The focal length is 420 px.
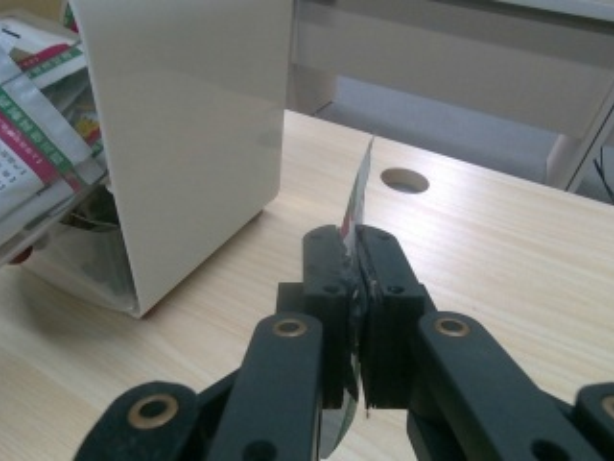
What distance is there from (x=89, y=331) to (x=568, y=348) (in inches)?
12.01

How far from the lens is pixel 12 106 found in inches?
5.67

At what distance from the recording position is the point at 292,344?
6.6 cm

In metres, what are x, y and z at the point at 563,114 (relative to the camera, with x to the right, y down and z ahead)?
(0.858, -0.389, 1.389)

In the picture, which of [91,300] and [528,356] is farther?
[528,356]

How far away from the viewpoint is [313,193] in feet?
1.275

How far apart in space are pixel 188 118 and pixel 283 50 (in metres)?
0.094

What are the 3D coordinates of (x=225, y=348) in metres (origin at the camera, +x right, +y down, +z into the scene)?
(-0.048, 0.070, 0.247)

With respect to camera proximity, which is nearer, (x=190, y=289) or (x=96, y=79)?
(x=96, y=79)

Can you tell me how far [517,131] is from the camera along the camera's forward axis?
210.3 cm

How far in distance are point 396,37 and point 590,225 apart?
4.192 feet

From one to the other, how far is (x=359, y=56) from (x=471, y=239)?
1.385 m

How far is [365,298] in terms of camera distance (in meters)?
0.084

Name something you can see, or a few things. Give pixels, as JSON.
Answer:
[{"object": "thin packet", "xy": [359, 189]}]

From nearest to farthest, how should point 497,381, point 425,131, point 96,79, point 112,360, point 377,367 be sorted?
1. point 497,381
2. point 377,367
3. point 96,79
4. point 112,360
5. point 425,131

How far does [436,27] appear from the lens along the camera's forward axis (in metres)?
1.402

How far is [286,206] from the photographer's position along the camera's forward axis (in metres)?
0.368

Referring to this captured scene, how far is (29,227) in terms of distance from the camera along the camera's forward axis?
0.164m
